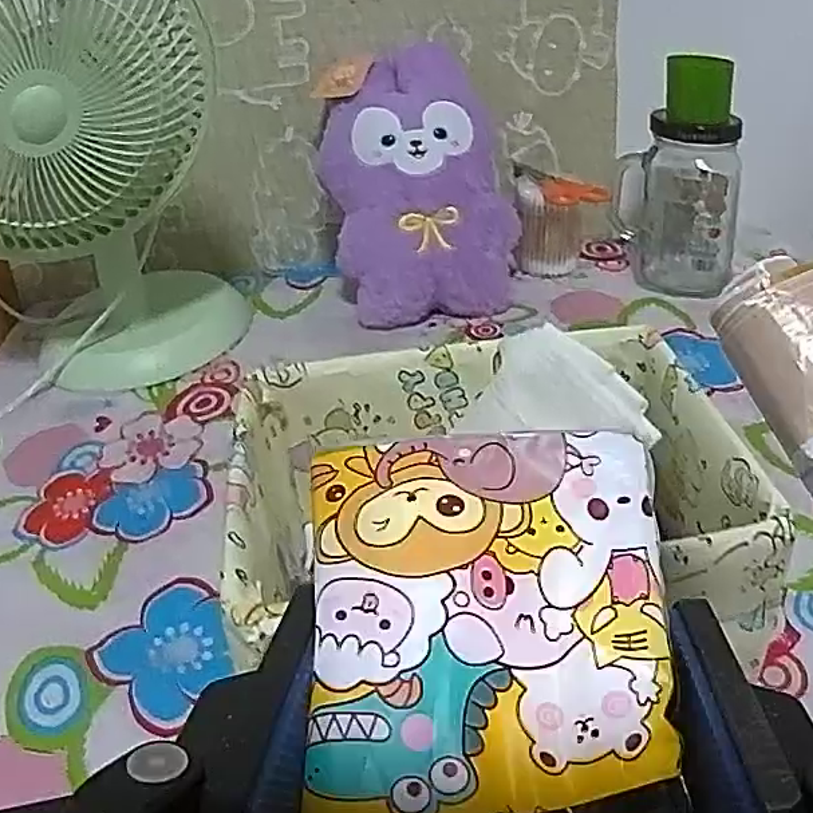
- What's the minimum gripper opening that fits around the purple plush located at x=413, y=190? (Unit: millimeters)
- I'd say 126mm.
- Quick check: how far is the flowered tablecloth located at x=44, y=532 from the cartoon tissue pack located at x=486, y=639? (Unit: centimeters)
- It's about 41cm.
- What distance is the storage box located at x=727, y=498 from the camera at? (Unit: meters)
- About 0.31m.
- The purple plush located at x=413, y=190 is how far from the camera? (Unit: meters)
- 0.59m from the camera.
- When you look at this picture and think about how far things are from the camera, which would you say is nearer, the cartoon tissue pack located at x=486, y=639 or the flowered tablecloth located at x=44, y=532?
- It's the cartoon tissue pack.
